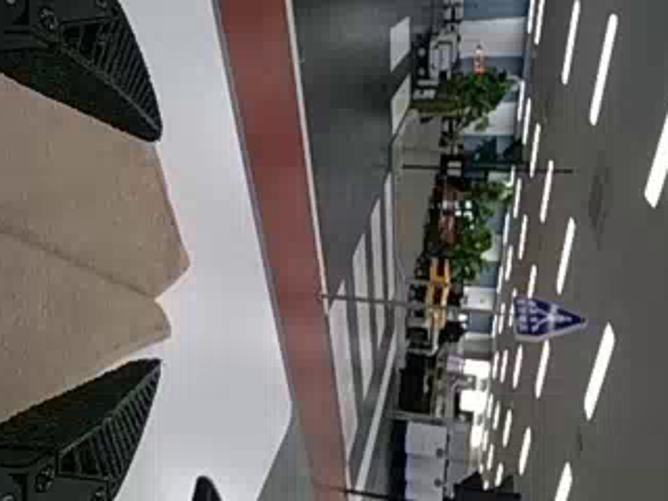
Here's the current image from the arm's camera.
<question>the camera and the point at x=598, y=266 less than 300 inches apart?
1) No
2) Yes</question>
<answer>2</answer>
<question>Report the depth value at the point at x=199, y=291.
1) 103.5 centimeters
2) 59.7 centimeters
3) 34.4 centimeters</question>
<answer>2</answer>
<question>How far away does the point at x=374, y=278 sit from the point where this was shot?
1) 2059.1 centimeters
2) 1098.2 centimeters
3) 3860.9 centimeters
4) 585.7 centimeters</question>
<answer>4</answer>
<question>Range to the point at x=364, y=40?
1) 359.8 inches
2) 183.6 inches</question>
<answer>2</answer>
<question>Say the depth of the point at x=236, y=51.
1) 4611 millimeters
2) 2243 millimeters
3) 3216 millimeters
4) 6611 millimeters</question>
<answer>2</answer>
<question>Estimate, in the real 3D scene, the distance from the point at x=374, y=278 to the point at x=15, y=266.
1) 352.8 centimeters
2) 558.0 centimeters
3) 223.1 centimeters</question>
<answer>2</answer>
